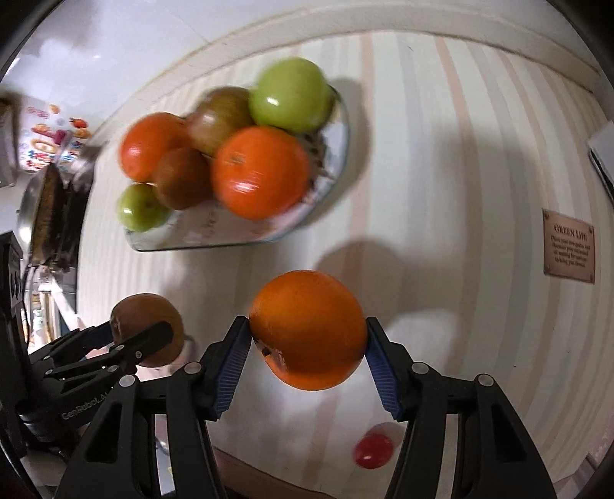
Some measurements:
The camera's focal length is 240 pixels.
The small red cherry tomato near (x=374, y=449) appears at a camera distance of 0.119 m.
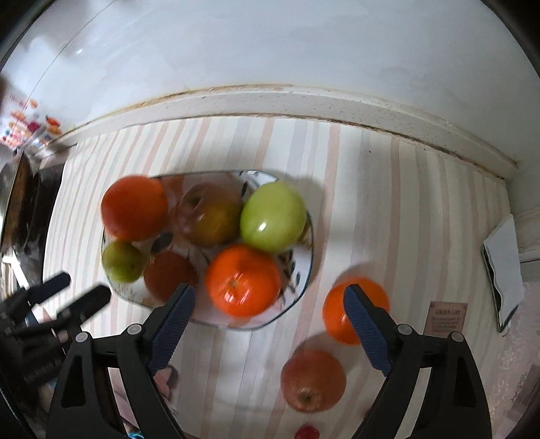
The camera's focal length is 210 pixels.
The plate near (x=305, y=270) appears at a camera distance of 0.183 m.
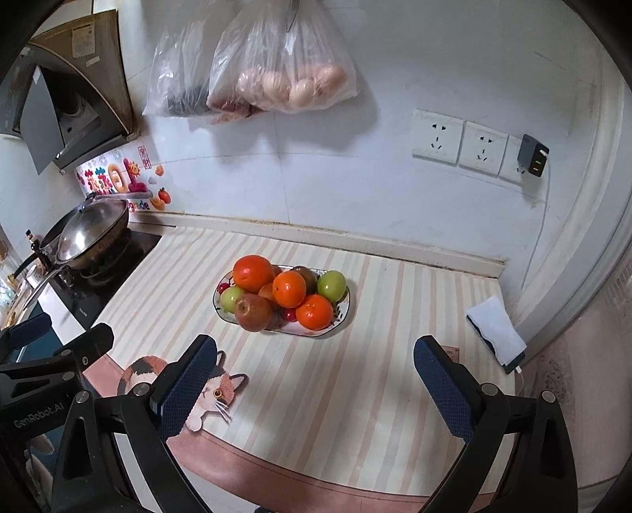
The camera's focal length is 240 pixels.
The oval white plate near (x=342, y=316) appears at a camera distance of 0.433 m.
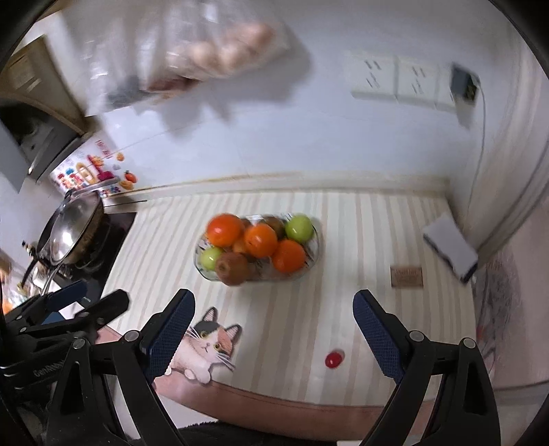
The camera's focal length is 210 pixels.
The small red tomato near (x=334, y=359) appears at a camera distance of 0.298 m.
